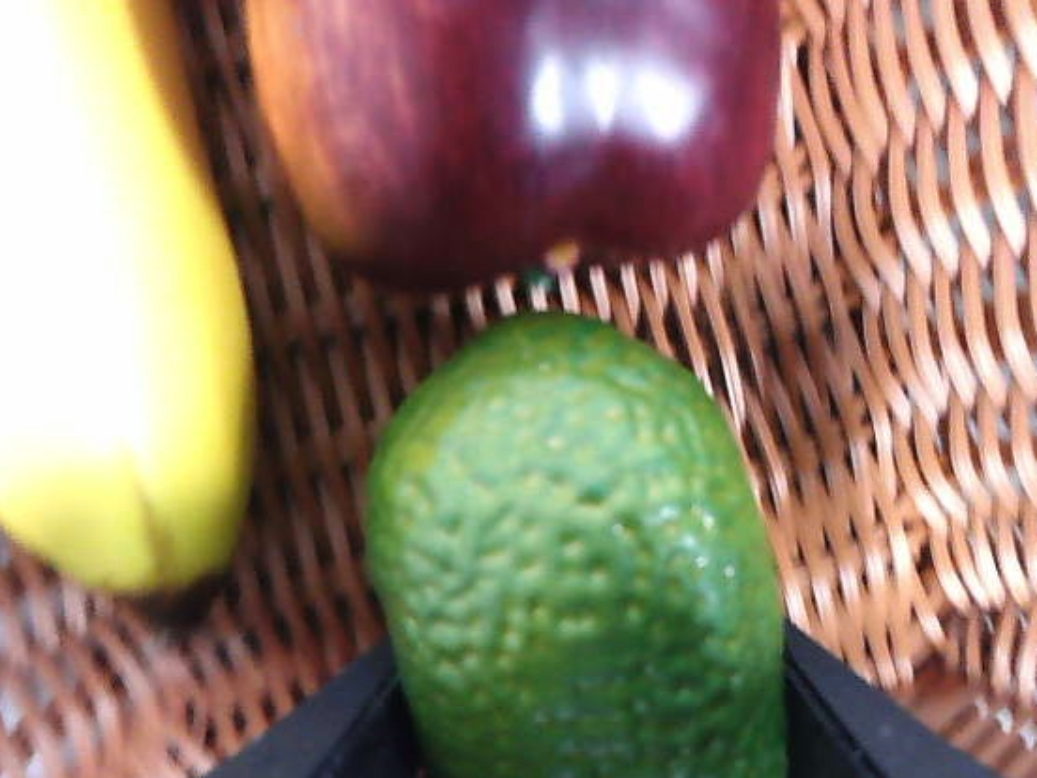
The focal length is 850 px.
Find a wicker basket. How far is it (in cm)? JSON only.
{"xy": [960, 361], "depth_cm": 13.8}
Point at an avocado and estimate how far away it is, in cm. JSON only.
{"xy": [575, 607], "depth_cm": 8.2}
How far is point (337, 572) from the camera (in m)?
0.14
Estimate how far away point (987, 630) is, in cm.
15.3
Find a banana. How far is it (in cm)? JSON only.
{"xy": [96, 305], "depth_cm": 10.1}
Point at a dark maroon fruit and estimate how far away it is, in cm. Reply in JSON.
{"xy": [530, 117], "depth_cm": 8.7}
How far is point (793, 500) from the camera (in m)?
0.16
